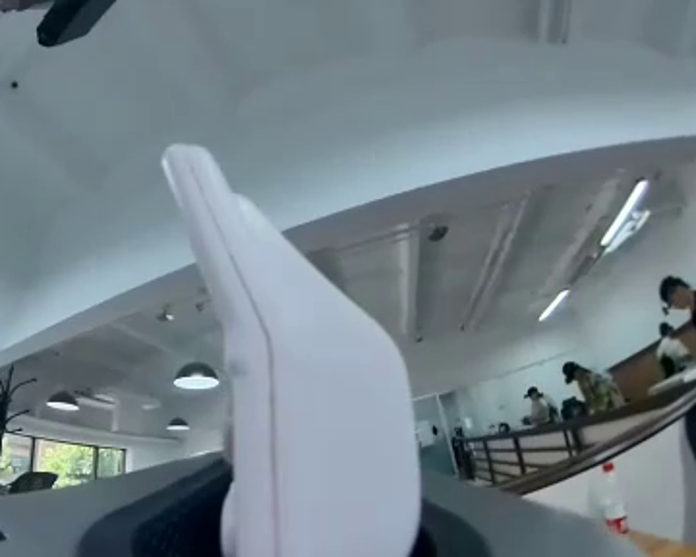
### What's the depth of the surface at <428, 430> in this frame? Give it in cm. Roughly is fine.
522cm

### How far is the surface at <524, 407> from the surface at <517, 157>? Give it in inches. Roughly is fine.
200in

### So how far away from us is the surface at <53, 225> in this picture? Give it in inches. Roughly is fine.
69in

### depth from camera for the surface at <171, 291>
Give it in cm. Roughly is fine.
136cm

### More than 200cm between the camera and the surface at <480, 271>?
yes

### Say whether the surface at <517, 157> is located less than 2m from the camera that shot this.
yes

